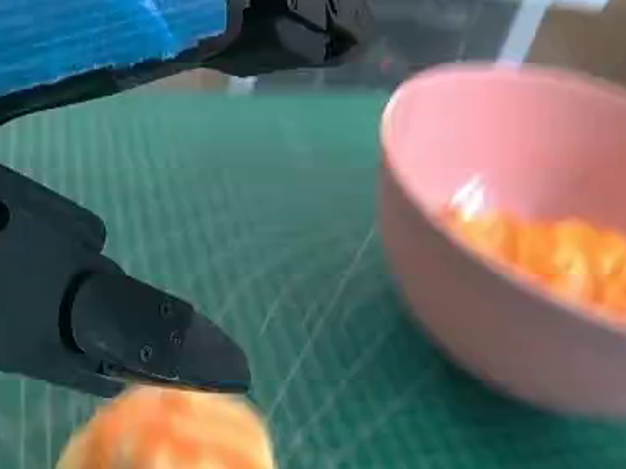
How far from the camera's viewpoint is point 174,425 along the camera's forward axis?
0.618 ft

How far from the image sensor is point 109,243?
316 mm

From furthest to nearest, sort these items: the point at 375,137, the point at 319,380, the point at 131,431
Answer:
the point at 375,137 > the point at 319,380 > the point at 131,431

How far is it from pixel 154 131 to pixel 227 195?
0.243 ft

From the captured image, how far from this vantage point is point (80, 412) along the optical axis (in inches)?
9.46

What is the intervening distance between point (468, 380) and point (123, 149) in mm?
230

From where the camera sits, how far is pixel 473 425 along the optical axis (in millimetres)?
286

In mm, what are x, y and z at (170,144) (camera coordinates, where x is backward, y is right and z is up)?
(-395, -88, 56)

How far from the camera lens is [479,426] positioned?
286 mm

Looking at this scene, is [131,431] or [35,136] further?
[35,136]

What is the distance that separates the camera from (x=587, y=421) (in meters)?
0.302

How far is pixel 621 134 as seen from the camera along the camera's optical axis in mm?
343

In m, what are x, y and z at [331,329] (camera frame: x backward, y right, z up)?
(-0.309, 0.008, -0.045)

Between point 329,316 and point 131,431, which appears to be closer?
point 131,431

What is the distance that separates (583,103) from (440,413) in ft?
0.575

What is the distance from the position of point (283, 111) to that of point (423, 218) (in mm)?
247

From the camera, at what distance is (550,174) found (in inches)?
13.98

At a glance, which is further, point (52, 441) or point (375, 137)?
point (375, 137)

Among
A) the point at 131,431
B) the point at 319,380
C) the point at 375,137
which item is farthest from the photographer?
the point at 375,137

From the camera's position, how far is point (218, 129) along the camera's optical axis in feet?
1.373

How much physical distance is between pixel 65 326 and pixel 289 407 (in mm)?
192

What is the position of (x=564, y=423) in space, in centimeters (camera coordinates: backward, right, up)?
(-29.8, 10.9, -8.3)

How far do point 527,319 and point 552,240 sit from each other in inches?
3.41
